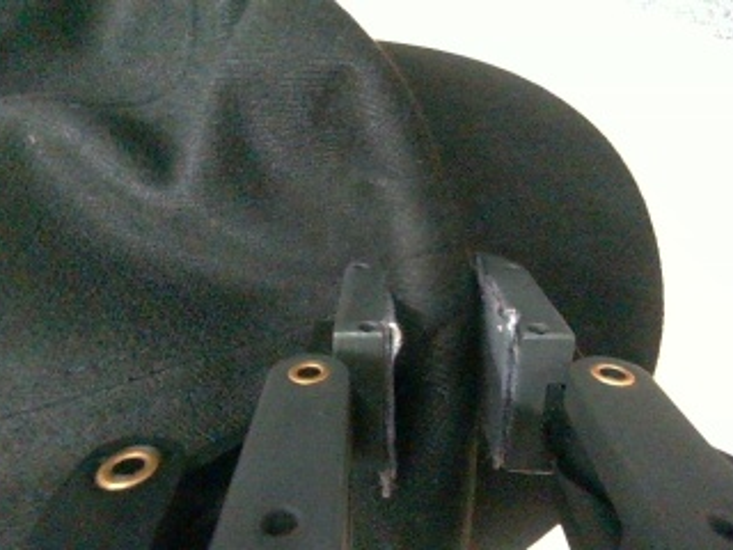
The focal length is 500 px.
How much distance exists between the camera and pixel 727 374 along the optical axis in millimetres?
273

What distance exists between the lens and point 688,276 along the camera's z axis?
290 millimetres

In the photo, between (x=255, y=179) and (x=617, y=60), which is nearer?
(x=255, y=179)

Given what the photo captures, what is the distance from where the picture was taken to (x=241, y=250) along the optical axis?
130 millimetres

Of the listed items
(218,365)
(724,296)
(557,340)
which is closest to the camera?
(557,340)

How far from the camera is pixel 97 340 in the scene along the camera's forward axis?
0.397 feet

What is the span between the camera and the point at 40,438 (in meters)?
0.115

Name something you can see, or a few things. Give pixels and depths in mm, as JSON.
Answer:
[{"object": "cap", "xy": [184, 230], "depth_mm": 132}]

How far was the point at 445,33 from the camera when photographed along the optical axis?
36.6 cm

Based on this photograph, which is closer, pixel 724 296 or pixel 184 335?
pixel 184 335

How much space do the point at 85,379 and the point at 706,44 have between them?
15.57 inches

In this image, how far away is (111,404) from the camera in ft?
0.379

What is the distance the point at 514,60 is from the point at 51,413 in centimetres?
34.7

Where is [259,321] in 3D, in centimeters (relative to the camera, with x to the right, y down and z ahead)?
(-2.6, 1.1, 12.2)

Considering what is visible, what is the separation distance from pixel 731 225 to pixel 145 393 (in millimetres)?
327

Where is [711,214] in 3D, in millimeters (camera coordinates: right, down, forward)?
(210, -37, 295)

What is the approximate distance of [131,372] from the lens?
0.118 meters
